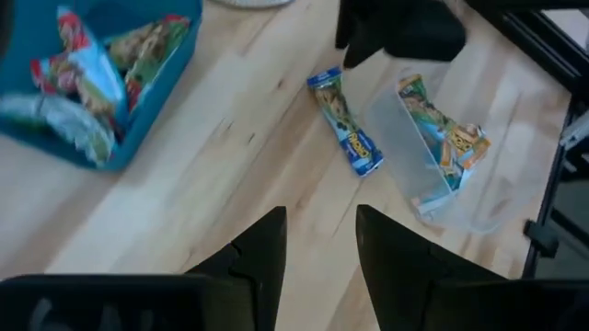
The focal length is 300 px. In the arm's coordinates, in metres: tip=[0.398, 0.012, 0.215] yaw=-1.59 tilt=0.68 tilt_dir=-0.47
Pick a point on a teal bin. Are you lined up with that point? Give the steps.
Teal bin: pixel (162, 87)
Where the gripper would land, going straight down: (237, 237)
Offset right in the image ~ -0.083 m
Offset up in the image ~ 0.134 m
Image right, in the arm's axes = (cos(yaw), sin(yaw)) = (cos(-1.59), sin(-1.59)) = (-0.019, -1.000)
Image up, in the arm's axes = (-sin(yaw), cos(yaw)) = (1.000, -0.019)
Move = offset right * image right + offset up * image up = -0.083 * (-0.019, -1.000) + 0.134 * (1.000, -0.019) = (0.136, 0.080) m
Target = tip + move = (0.398, 0.012) + (0.136, 0.080) = (0.534, 0.092) m
Distance to move = sqrt(0.136**2 + 0.080**2) = 0.158 m
Lined up (within 0.02 m)? 0.158 >= 0.02, so no
